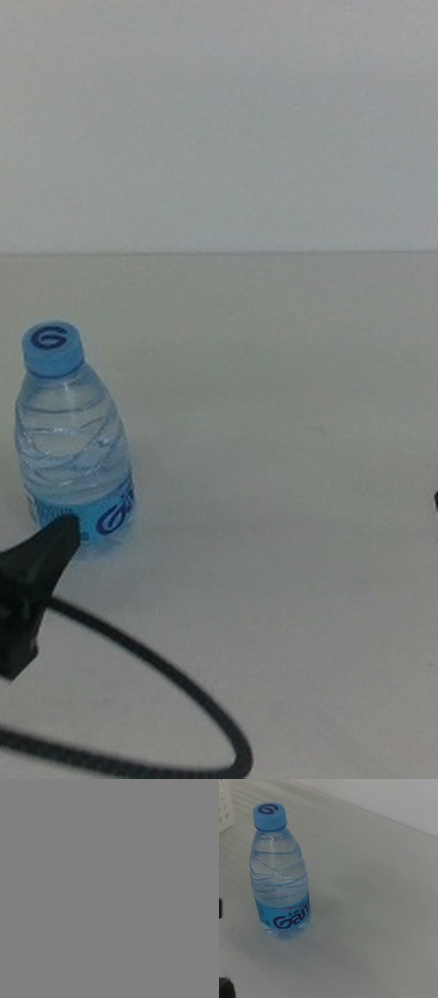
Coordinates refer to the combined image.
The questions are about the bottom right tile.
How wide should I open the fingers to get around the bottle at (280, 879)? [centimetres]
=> 5.9cm.
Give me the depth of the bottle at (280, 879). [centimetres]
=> 35.8cm.
